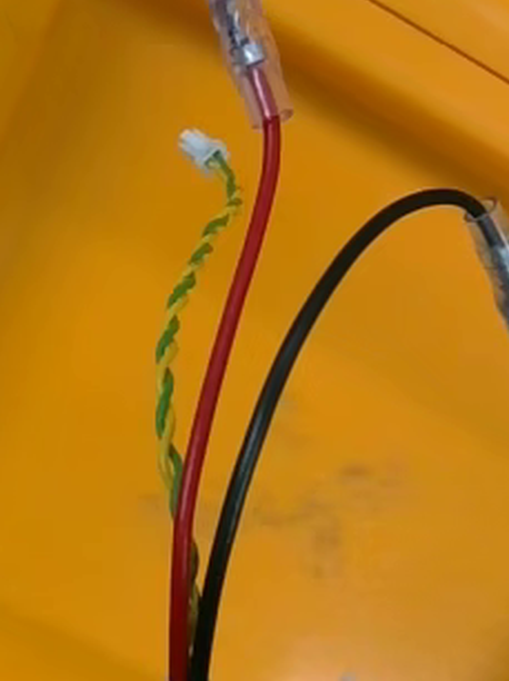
Give the depth of the spot at pixel x=36, y=326 relative to the camera. (Unit: inches) A rough figure will do.
Relative to the camera, the spot at pixel x=36, y=326 sits at a depth of 12 inches.
In this picture, how far from the camera is the spot at pixel x=56, y=606 (inches)? A rough figure will do.
From where the picture was taken, the spot at pixel x=56, y=606 is about 13 inches away.
What distance separates the spot at pixel x=314, y=50 from the camera (inches)? A rough figure will do.
The estimated depth of the spot at pixel x=314, y=50 from the camera is 9 inches.
What's the camera's distance to the spot at pixel x=30, y=201 (inches)? A rough figure will do.
Seen from the camera, the spot at pixel x=30, y=201 lies at a depth of 11 inches.
